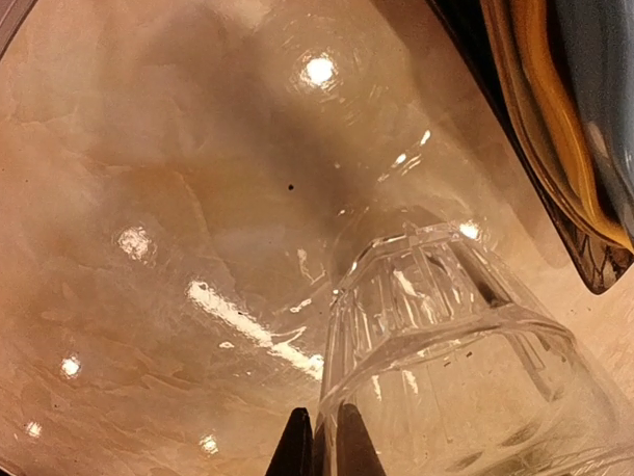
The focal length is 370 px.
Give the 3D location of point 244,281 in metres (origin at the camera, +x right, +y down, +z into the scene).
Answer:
(-0.027, 0.016, 0.136)

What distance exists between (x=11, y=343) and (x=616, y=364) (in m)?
0.411

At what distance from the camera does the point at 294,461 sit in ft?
0.220

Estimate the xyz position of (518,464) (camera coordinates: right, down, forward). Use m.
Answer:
(0.137, 0.154, 0.192)

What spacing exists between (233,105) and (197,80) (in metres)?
0.014

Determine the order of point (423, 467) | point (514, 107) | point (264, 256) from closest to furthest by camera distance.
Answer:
point (514, 107) → point (264, 256) → point (423, 467)

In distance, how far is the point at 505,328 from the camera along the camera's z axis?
0.536ft

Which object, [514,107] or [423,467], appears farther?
[423,467]

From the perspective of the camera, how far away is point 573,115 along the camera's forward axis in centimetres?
6.8

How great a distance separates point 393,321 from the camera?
5.94 inches

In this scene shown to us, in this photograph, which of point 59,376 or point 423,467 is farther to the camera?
point 423,467

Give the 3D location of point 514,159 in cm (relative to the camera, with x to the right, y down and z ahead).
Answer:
(8.0, -3.2, 13.1)

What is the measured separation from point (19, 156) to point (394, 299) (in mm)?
159

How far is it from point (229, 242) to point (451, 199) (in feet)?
0.278

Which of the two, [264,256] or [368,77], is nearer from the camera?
[368,77]

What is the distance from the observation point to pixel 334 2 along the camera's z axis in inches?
3.94

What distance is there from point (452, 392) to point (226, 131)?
0.163 m

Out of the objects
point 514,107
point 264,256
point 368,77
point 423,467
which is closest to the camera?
point 514,107

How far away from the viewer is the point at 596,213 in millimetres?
84

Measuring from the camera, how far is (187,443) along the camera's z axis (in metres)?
0.174

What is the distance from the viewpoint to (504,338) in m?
0.165

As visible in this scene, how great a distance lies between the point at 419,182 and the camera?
130mm

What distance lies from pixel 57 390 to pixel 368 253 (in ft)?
0.570
